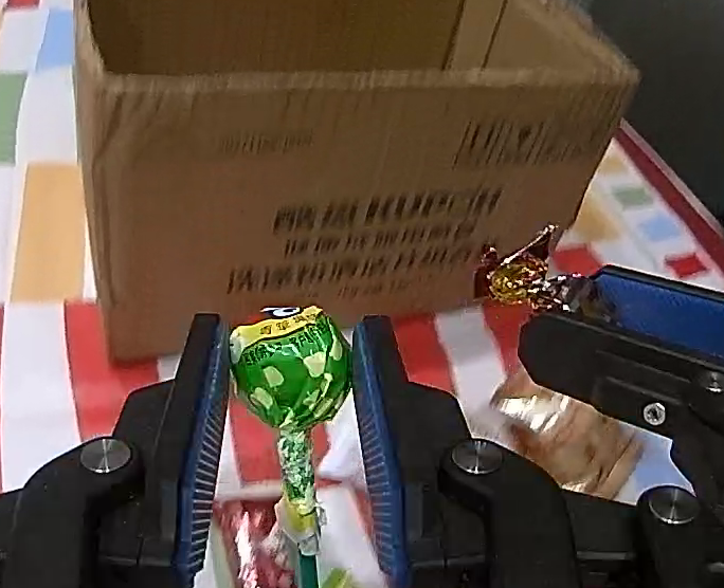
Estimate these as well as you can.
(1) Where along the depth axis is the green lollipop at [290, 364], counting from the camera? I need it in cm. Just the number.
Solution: 12.1
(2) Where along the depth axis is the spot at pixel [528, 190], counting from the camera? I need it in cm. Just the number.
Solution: 28.8
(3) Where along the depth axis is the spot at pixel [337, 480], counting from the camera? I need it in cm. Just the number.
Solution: 27.7
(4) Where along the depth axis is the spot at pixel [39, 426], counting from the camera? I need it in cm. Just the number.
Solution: 25.6
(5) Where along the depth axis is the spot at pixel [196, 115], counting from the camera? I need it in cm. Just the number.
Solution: 19.3
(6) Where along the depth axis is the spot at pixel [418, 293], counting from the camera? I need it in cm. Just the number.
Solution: 32.3
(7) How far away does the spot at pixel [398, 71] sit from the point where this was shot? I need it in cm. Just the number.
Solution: 38.8
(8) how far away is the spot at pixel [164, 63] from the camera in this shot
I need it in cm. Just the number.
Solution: 32.3
